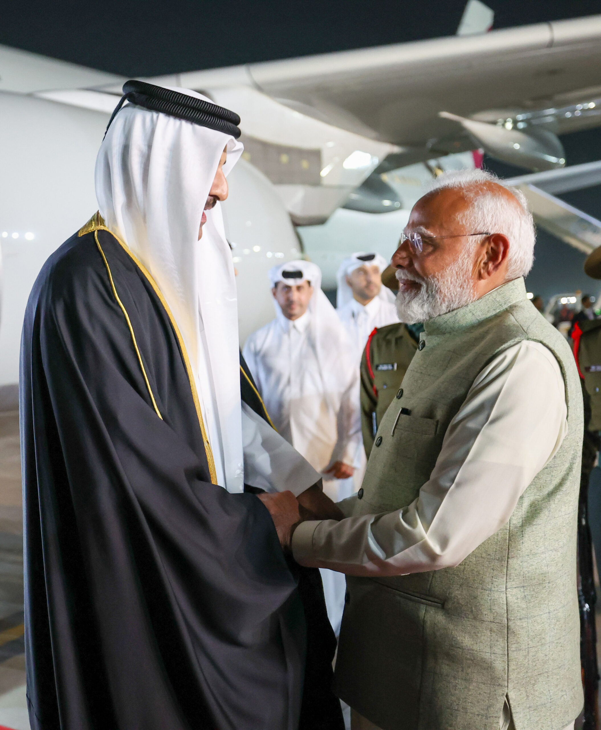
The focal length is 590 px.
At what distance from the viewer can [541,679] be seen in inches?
41.3

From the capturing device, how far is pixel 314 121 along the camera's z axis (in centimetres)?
456

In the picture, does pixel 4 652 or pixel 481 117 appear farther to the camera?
pixel 481 117

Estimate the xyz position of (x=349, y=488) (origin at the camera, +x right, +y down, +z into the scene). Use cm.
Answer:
(26, 65, 313)

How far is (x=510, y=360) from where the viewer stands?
0.99 m

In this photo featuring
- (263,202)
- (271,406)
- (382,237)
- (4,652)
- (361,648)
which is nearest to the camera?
(361,648)

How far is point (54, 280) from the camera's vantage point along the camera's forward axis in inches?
41.4

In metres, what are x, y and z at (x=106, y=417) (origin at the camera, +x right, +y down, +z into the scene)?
(-0.32, 0.09, 0.99)

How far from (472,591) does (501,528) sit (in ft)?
0.40

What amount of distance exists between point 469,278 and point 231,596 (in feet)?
2.41

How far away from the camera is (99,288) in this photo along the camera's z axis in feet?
3.43

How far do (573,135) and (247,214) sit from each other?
4.61m

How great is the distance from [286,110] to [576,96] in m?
2.19

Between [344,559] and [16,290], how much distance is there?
2.23 meters

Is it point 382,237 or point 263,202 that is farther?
point 382,237

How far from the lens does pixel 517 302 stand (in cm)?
112

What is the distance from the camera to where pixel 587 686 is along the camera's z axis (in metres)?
1.83

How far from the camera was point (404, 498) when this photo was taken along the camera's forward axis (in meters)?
1.12

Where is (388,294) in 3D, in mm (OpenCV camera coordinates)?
(600, -482, 4059)

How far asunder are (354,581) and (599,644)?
178cm

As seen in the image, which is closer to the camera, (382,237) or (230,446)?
(230,446)

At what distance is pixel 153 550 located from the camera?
99cm

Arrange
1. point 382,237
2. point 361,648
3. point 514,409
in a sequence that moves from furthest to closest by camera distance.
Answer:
point 382,237
point 361,648
point 514,409
